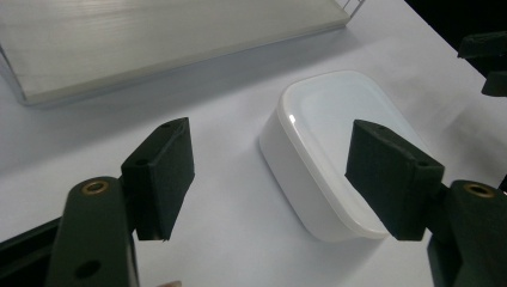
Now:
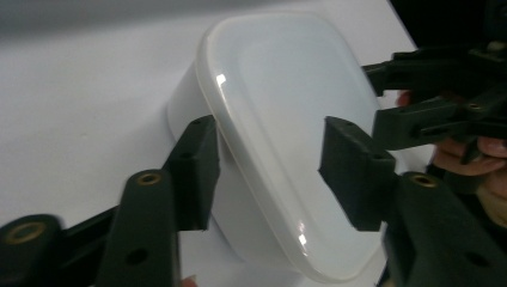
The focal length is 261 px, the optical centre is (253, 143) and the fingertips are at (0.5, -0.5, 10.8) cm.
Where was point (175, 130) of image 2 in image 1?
[266, 155]
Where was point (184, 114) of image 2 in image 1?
[271, 142]
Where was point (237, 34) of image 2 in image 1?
[300, 91]
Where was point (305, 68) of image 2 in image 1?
[347, 107]
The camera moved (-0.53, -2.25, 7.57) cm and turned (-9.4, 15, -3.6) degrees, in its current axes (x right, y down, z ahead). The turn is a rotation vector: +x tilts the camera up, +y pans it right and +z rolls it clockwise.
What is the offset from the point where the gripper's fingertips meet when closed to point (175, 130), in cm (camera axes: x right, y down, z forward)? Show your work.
In image 1: (266, 155)
Lens distortion: small
With the camera's turn undone = (266, 155) rotated by (9.4, -15, 3.6) degrees = (197, 110)
Parallax in x = 197 - 175 = 22 px
Pixels from centre = 197 - 253 = -56 px
Depth = (focal length * move right - pixels from centre * move ahead) / parallax = (261 * (-0.53) - (-56) * 7.57) / 22 = (-138.33 - (-423.92)) / 22 = 285.59 / 22 = 13.0 cm
Right of the camera = (x - centre x) * depth / focal length = (175 - 253) * 13.0 / 261 = -3.9 cm
Down from the camera = (y - centre y) * depth / focal length = (130 - 143) * 13.0 / 261 = -0.6 cm
Offset = (right, down, depth) - fingertips = (-3.9, -0.6, 13.0) - (0.5, -0.5, 10.8) = (-4.4, -0.1, 2.2) cm
Would closing now pinch that exact spot? no
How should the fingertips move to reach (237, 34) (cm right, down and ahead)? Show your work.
In image 1: (300, 91)
Lens distortion: small, but there's too little parallax to triangulate reliably
Depth by eye ≈ 10.7 cm
Right of the camera = (x - centre x) * depth / focal length = (237 - 253) * 10.7 / 261 = -0.7 cm
Down from the camera = (y - centre y) * depth / focal length = (34 - 143) * 10.7 / 261 = -4.5 cm
Offset = (right, down, depth) - fingertips = (-0.7, -4.5, 10.7) - (0.5, -0.5, 10.8) = (-1.2, -4.0, -0.1) cm
Would closing now pinch that exact spot? no
